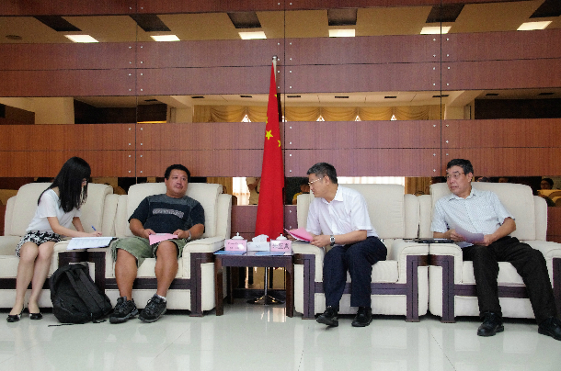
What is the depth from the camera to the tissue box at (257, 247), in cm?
541.3
